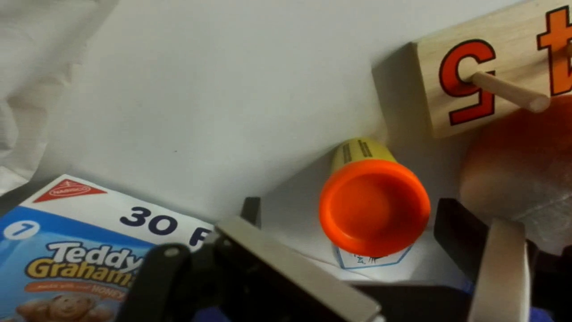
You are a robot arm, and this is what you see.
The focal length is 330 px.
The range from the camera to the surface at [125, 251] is 6.8 inches.
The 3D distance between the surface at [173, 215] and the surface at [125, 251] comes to 1.5 inches.
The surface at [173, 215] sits 8.1 inches from the camera.
